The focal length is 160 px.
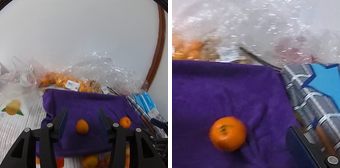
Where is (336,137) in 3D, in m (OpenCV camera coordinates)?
(0.108, 0.068, 0.179)

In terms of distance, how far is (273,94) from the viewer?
25.7 centimetres

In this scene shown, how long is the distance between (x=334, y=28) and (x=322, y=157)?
459 millimetres

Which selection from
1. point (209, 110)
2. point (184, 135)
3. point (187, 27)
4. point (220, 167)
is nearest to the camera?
point (220, 167)

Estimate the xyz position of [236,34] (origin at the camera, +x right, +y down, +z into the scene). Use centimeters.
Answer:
(-4.3, -11.5, 35.1)

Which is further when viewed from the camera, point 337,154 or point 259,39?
point 259,39

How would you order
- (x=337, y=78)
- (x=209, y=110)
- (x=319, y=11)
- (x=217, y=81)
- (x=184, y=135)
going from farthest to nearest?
(x=319, y=11), (x=337, y=78), (x=217, y=81), (x=209, y=110), (x=184, y=135)

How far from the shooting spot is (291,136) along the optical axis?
102 mm

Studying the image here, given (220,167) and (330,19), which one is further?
(330,19)

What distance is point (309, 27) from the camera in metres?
0.382

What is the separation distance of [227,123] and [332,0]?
0.445 m

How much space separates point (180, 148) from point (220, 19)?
11.85 inches

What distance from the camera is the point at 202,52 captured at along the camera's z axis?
0.325 meters

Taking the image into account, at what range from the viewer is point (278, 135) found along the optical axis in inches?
7.78

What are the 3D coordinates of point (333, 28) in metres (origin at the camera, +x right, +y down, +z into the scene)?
(0.246, -0.168, 0.425)

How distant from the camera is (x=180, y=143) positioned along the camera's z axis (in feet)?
0.578

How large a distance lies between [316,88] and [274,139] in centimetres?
11.7

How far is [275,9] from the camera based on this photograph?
365mm

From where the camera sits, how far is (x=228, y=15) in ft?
1.162

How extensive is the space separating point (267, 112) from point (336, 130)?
10.9 centimetres

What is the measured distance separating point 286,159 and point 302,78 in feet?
0.444

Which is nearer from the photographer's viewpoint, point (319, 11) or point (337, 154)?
point (337, 154)

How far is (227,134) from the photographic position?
0.550ft
